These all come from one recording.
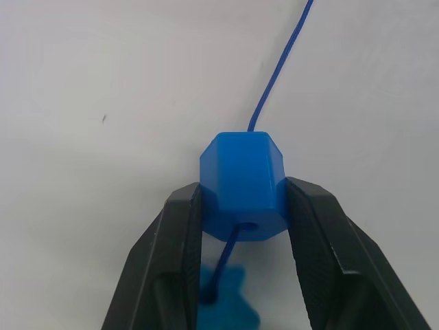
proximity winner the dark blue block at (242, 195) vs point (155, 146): dark blue block at (242, 195)
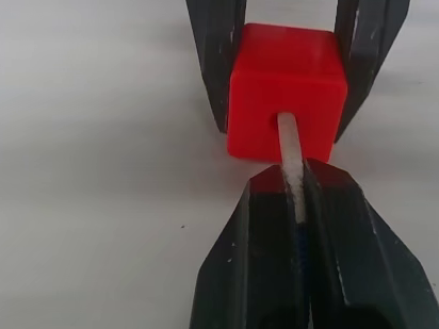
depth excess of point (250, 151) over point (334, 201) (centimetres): 4
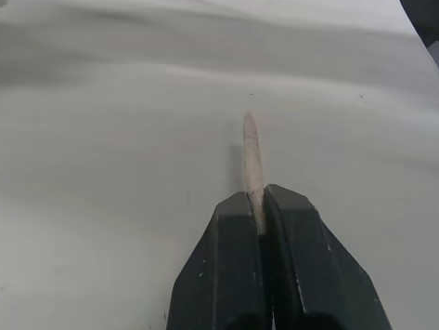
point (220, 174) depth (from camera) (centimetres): 12
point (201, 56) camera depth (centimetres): 18
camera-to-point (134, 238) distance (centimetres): 10
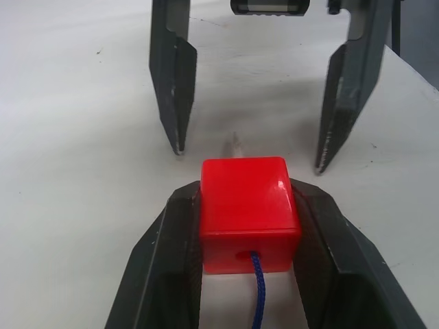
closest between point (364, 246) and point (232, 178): point (364, 246)
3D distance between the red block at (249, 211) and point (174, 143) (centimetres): 5
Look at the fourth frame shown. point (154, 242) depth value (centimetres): 7
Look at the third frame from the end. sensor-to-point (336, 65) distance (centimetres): 10
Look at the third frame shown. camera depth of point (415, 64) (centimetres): 20
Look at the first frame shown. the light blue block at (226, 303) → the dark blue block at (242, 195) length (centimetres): 4
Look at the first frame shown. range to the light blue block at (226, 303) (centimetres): 9
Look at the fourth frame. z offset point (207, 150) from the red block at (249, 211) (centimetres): 5
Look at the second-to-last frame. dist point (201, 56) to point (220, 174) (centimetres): 8
